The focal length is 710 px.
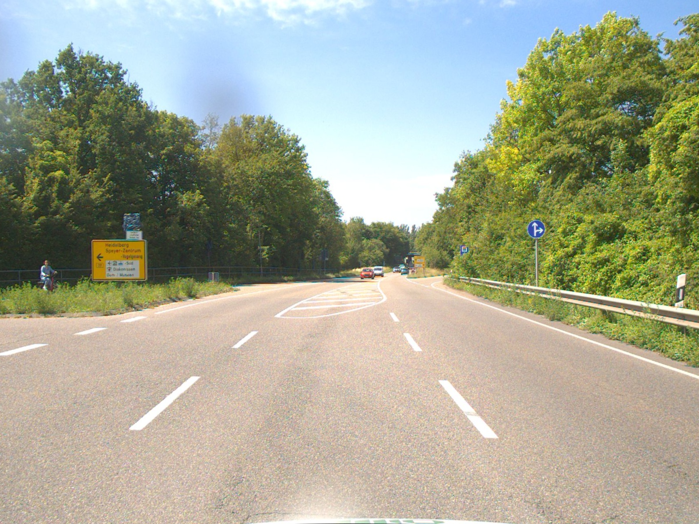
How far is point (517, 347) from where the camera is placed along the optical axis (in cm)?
1251

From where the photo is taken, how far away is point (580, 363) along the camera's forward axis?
10598 millimetres

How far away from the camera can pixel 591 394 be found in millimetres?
8288

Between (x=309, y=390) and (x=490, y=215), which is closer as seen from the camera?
(x=309, y=390)

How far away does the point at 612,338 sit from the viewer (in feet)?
46.3

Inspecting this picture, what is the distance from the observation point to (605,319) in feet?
52.0

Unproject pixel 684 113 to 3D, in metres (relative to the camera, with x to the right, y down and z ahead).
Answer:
(8.39, -3.54, 17.62)

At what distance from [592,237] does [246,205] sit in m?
44.8

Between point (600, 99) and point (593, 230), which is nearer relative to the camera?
point (593, 230)

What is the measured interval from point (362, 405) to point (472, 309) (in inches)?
620

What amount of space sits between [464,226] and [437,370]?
149ft

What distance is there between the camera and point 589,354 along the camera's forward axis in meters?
11.7

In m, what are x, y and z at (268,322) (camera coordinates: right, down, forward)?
(-2.00, 1.40, 17.33)

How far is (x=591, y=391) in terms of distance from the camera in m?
8.32

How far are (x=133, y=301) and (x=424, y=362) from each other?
12.9 metres

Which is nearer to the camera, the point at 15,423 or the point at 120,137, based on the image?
the point at 15,423

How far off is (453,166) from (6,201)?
38.4 m

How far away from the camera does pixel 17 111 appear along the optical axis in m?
44.9

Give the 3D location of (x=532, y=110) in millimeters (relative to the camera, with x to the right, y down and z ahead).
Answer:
(8193, -6459, 31569)

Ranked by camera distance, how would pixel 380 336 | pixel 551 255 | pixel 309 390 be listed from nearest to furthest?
pixel 309 390, pixel 380 336, pixel 551 255

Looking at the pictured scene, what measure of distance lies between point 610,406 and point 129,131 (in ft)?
155

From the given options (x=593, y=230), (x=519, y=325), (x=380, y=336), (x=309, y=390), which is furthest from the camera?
(x=593, y=230)

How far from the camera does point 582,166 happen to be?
98.1ft
